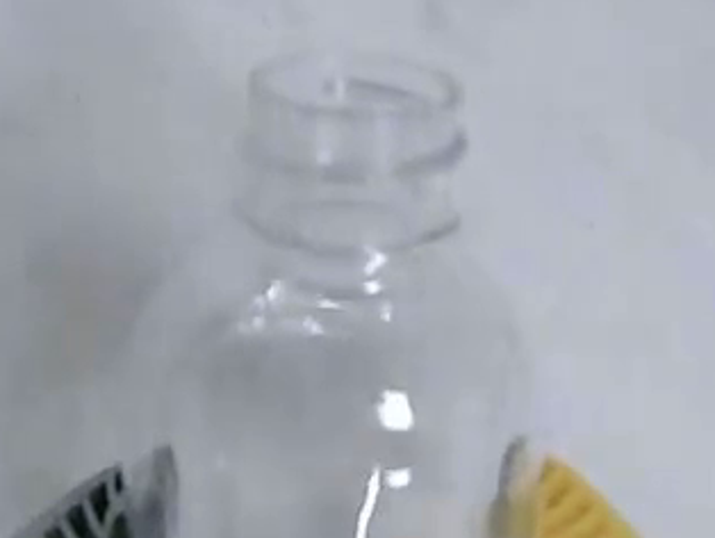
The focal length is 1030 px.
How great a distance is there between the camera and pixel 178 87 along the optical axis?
0.14 metres

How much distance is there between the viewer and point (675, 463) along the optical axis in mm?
145

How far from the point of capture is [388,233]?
14.2 centimetres

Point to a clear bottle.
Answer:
[335,436]

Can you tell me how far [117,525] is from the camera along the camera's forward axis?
4.62 inches

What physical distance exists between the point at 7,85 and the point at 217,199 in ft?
0.10

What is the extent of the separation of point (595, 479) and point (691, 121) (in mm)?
50

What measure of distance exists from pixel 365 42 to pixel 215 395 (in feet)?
0.17

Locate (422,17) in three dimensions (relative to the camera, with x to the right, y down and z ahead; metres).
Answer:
(0.008, -0.032, 0.136)

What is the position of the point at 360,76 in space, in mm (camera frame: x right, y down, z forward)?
(0, -25, 138)

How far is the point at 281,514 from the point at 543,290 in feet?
0.15

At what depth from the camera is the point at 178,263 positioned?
0.14m

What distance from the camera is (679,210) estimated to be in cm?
14.0

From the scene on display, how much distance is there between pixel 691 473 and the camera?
14.6 centimetres

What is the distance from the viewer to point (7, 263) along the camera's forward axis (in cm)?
14.1
